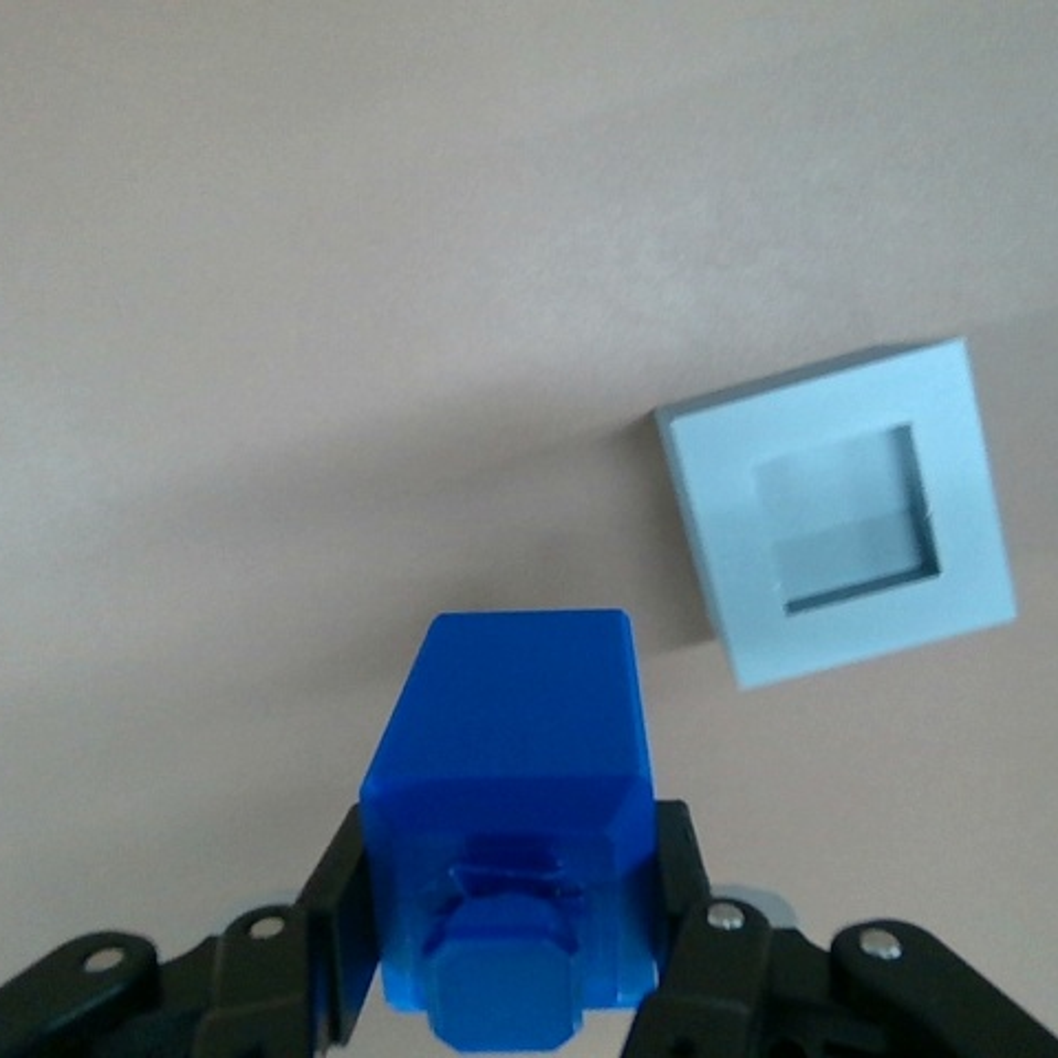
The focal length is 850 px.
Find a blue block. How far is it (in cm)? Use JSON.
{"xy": [836, 494], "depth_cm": 27.2}
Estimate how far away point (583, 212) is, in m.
0.32
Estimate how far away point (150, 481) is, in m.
0.34
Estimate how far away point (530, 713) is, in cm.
14.9
